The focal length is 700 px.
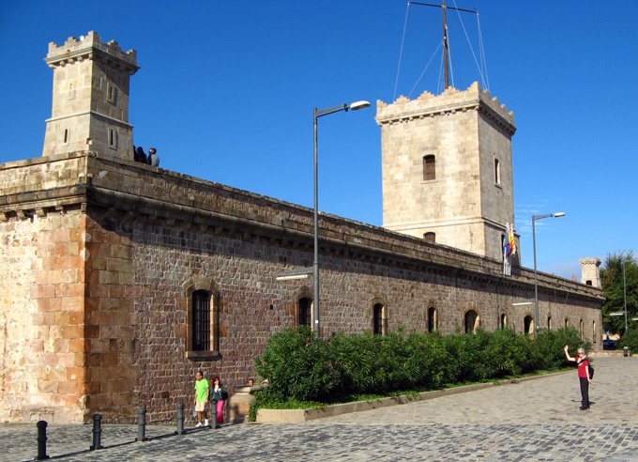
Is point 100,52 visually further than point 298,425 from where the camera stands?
Yes

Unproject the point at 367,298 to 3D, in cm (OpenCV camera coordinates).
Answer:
(165, 228, 2367)

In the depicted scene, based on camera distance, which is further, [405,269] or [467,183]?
[467,183]

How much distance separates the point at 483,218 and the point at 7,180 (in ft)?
84.4

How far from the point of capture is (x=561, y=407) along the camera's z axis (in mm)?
16000

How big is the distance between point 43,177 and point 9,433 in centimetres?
528

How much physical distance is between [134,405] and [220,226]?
195 inches

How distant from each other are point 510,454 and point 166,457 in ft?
16.7

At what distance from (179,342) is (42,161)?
501 centimetres

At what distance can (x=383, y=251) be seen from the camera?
24.4 meters

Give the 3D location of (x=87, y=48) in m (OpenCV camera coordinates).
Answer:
(-5.80, -4.57, 17.42)

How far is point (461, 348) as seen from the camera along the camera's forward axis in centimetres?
2219

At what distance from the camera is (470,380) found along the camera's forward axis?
22797 mm

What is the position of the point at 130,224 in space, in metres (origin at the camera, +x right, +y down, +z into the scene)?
(-4.11, -0.13, 15.20)

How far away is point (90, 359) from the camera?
13.8m

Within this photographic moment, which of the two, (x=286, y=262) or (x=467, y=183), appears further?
(x=467, y=183)

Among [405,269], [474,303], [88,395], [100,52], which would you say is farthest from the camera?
[474,303]

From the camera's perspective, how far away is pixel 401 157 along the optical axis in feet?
127

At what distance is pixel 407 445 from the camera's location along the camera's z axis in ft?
36.6

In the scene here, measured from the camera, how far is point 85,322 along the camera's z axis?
13.8m

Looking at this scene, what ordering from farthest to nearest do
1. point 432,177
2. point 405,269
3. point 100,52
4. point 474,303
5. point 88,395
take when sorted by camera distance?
point 432,177
point 474,303
point 405,269
point 100,52
point 88,395

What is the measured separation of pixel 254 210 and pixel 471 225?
64.8 feet

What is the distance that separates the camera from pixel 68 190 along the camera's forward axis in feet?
46.2
